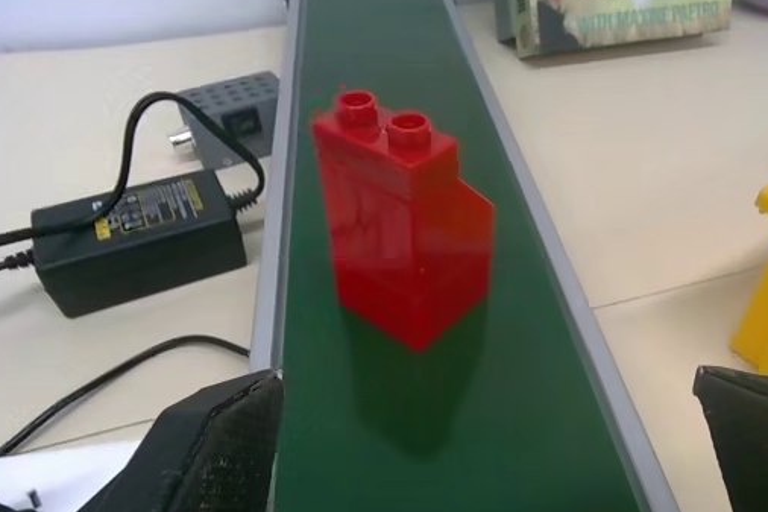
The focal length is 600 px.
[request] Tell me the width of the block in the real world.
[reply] 0.045 m
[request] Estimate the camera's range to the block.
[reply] 0.143 m
